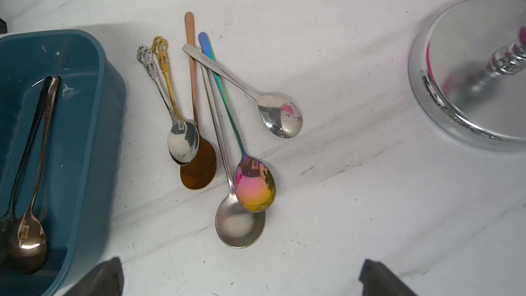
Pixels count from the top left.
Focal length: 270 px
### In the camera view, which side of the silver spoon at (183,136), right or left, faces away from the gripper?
left

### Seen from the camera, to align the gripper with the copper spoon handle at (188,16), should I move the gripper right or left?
left

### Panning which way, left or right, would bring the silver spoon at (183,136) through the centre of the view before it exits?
left

